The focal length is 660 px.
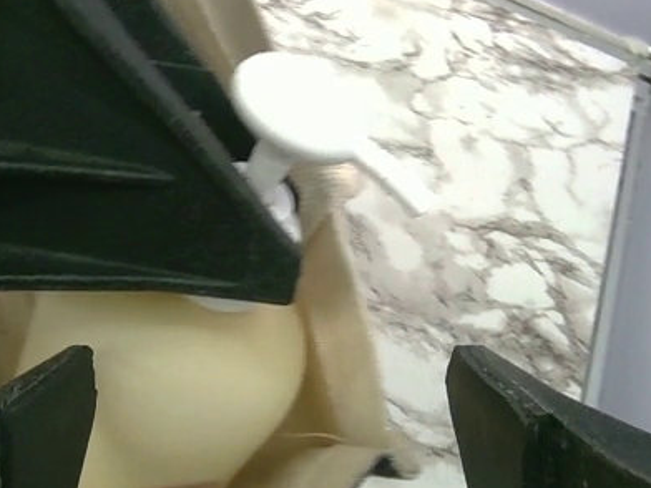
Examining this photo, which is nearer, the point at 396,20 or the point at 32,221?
the point at 32,221

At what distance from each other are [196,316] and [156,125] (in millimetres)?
49

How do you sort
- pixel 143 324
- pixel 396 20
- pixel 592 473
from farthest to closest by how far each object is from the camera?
pixel 396 20 → pixel 143 324 → pixel 592 473

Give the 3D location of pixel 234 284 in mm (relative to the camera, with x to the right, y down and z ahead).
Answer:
(-19, 9, 139)

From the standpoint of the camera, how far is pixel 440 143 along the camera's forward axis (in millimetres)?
569

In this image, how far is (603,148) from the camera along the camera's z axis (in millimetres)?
609

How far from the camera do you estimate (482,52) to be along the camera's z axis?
61.5cm

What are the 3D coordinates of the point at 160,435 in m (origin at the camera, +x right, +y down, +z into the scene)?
(-0.040, 0.046, 0.155)

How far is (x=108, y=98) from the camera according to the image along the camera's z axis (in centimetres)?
12.1

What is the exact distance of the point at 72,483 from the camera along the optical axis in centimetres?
12.6

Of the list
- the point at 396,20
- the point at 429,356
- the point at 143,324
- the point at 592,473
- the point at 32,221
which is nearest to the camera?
the point at 592,473

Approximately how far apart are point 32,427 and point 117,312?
0.046m

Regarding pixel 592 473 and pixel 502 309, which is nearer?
pixel 592 473

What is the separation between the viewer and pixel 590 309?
544 mm

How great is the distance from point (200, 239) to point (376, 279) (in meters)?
0.381

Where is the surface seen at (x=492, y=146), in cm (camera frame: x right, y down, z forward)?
(14.5, -8.4, 57.9)

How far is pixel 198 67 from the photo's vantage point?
0.160 meters

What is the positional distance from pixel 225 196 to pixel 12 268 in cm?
4.4

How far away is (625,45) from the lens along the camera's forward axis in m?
0.671

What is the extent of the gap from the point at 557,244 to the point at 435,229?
4.29 inches

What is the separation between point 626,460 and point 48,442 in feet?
0.309

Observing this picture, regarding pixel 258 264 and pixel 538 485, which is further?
pixel 258 264

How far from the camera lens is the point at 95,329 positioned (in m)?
0.151
